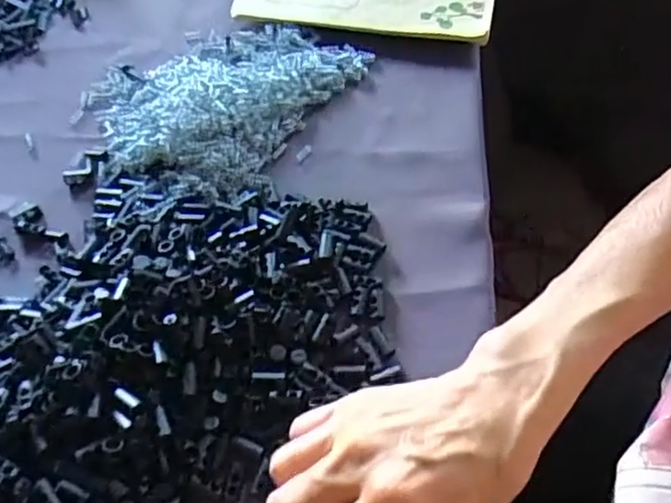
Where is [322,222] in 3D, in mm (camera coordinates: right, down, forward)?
(-8, -19, 423)

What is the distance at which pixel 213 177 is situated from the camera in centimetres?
44.5

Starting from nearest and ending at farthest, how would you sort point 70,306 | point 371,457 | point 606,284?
point 371,457 → point 606,284 → point 70,306

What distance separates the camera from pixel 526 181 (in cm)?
91.2

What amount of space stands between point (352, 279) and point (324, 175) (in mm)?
87

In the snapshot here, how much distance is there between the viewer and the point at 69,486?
0.330 metres

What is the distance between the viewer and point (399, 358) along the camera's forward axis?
37.2cm

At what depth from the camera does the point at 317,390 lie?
361 mm

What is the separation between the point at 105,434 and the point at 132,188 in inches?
6.88

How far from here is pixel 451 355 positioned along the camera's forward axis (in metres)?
0.372

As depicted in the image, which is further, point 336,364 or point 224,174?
point 224,174

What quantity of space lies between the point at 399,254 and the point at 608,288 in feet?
0.461

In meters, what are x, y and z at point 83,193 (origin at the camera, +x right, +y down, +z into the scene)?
(-0.171, -0.041, 0.459)

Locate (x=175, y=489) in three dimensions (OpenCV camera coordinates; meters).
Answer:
(-0.078, 0.117, 0.340)

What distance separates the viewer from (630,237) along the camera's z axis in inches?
12.70

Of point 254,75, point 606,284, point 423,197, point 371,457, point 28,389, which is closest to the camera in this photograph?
point 371,457

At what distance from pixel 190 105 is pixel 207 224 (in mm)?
92

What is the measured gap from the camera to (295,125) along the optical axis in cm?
47.1

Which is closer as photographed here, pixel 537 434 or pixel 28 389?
pixel 537 434

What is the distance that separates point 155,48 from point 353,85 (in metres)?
0.172

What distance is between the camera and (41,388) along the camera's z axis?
0.343 m

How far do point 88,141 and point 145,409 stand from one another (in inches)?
9.10

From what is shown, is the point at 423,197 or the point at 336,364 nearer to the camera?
the point at 336,364
